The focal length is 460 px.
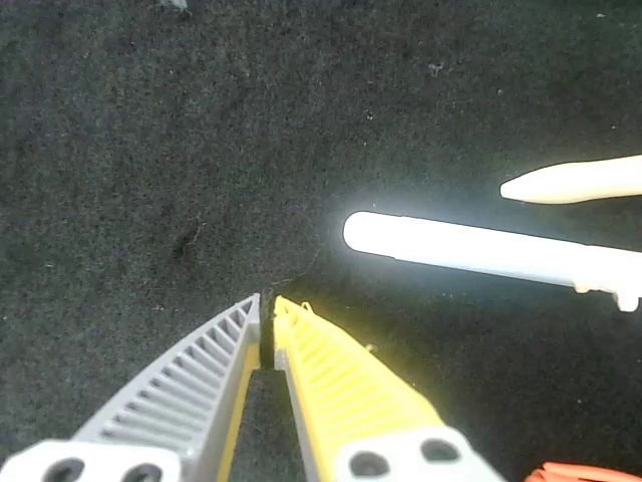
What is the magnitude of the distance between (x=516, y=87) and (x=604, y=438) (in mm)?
106

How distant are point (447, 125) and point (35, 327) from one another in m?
0.146

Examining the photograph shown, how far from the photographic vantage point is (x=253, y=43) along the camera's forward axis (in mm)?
150

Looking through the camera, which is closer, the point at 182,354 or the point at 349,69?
the point at 182,354

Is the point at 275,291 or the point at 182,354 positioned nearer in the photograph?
the point at 182,354

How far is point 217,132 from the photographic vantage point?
0.148 metres

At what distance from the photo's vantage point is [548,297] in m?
0.134

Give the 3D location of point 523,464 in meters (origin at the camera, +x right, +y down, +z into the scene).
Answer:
(0.061, 0.066, 0.131)

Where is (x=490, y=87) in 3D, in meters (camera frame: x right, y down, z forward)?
(0.055, -0.045, 0.141)

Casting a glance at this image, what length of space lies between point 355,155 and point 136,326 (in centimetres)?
8.8

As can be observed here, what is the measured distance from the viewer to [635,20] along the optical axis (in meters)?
0.140

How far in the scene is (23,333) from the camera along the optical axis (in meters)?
0.149

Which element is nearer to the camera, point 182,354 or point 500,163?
point 182,354

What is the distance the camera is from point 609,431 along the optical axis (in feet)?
0.427

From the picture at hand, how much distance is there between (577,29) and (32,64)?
176mm

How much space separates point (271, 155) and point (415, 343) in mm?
74

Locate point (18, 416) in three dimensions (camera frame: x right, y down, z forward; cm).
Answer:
(-9.4, 5.8, 14.7)

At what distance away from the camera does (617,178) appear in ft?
0.430

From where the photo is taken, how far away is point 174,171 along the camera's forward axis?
149mm

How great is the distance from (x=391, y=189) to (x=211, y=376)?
0.252 feet

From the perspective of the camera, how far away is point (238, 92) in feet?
0.488
